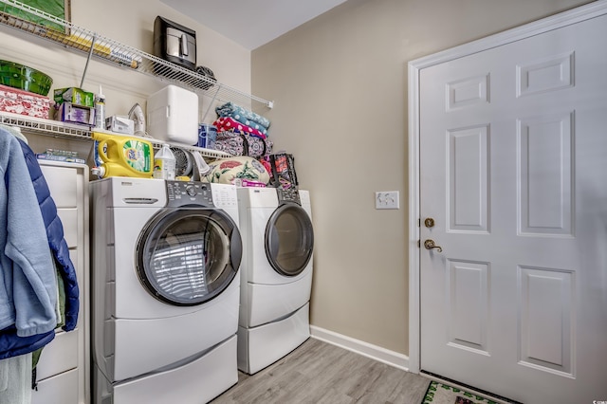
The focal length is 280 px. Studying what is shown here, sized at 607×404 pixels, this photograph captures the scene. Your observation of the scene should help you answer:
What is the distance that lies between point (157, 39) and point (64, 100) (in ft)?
2.62

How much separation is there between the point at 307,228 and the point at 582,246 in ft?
5.15

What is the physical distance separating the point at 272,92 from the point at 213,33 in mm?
720

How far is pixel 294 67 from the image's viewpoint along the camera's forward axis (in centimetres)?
253

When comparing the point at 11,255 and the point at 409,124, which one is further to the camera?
the point at 409,124

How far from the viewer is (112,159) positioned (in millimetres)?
1459

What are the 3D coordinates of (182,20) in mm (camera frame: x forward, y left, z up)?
(2326, 991, 1488)

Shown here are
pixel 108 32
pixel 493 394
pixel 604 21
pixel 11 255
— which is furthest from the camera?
pixel 108 32

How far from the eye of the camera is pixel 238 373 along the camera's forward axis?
73.3 inches

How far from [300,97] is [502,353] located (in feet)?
7.49

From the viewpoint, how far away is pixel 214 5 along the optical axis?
88.3 inches

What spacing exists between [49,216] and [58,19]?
1.15 m

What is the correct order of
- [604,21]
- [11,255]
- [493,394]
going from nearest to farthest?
1. [11,255]
2. [604,21]
3. [493,394]

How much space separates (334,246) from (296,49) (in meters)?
1.75

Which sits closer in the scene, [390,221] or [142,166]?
[142,166]

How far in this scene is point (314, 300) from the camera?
7.82 ft

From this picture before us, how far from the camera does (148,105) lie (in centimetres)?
208

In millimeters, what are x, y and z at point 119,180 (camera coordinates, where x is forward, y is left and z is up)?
(1286, 832, 97)

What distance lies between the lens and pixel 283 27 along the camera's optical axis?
2527mm

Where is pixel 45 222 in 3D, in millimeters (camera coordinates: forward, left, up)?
(1049, 951, -75)

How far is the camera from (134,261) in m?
1.29

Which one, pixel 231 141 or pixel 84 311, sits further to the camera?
pixel 231 141

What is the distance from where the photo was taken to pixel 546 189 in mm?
1481
